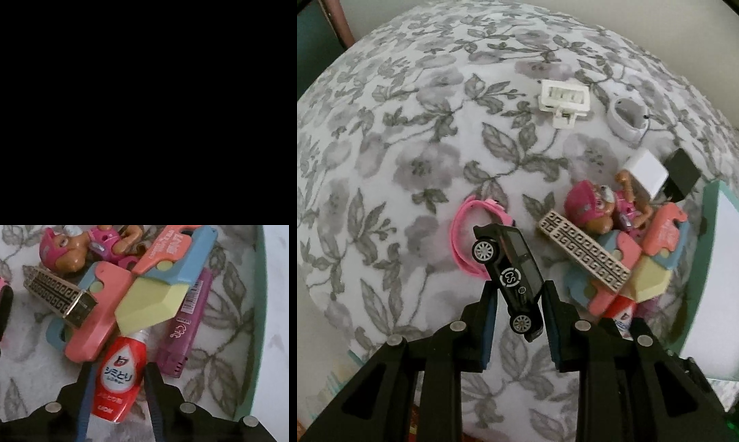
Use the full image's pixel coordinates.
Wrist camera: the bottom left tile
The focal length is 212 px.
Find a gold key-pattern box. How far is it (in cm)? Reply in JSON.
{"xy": [62, 299], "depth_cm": 12.1}
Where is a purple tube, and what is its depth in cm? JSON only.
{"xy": [185, 324], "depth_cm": 13.0}
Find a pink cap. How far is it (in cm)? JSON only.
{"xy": [51, 251], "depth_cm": 14.6}
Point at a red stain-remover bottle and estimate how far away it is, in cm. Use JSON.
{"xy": [120, 379], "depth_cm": 11.5}
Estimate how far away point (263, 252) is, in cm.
11.9
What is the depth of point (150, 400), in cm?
9.5
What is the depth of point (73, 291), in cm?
11.9
